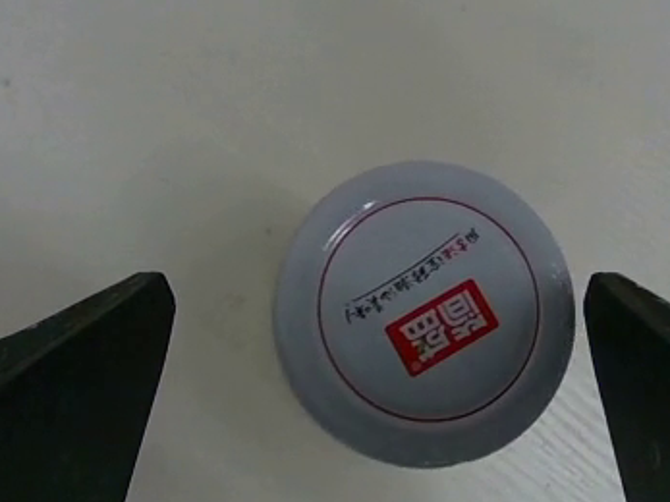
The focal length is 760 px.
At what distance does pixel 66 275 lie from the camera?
0.241 metres

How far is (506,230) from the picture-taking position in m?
0.152

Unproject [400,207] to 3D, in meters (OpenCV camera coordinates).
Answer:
(0.013, -0.009, 0.151)

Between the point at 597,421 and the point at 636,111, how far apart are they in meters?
0.110

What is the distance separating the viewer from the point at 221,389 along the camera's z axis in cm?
23.7

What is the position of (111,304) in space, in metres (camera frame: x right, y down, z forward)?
(-0.036, 0.009, 0.127)

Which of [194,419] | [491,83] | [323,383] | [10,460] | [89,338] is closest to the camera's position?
[10,460]

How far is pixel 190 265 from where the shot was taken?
0.798 ft

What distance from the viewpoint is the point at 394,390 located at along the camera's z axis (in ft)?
0.481

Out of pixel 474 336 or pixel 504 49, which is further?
pixel 504 49

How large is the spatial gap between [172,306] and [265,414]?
0.285 feet

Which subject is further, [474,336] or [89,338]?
[474,336]

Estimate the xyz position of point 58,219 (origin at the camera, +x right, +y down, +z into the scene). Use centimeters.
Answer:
(-8.6, -1.0, 24.4)

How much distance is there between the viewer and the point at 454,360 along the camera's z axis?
148mm

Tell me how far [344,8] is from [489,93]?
5.9 cm

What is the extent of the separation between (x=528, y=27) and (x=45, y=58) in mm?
166

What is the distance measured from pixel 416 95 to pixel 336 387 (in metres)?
0.138

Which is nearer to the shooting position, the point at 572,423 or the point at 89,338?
the point at 89,338

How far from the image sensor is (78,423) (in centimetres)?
11.4

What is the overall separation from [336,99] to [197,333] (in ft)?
0.293

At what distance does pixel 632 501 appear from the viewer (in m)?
0.121

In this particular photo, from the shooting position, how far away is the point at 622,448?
0.125 metres

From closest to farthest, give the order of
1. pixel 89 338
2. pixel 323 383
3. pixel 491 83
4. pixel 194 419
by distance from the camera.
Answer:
1. pixel 89 338
2. pixel 323 383
3. pixel 194 419
4. pixel 491 83
